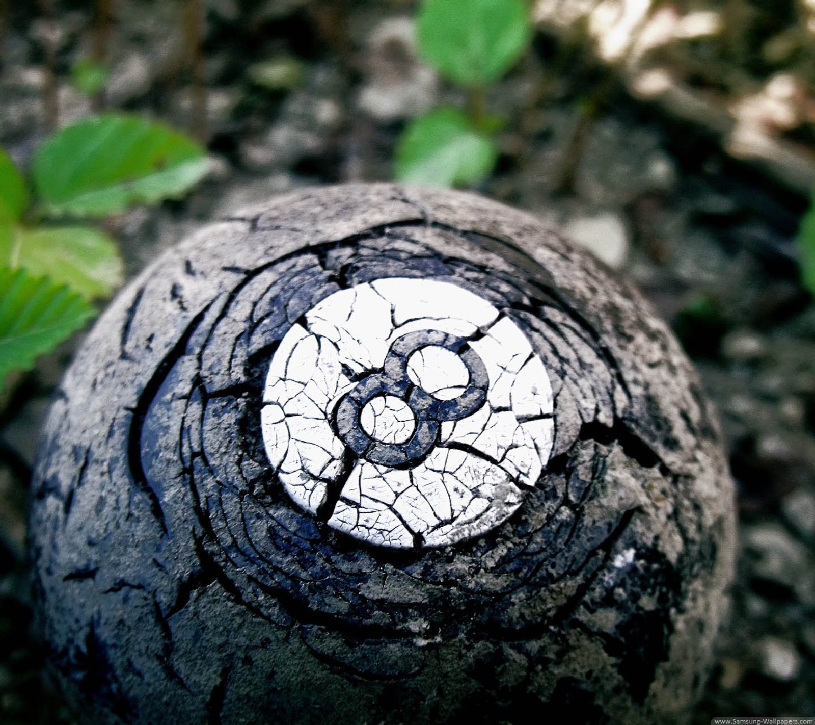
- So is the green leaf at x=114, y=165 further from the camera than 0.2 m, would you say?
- no
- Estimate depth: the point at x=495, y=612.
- I'd estimate 0.084 m.
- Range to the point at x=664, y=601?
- It's 0.088 m away.
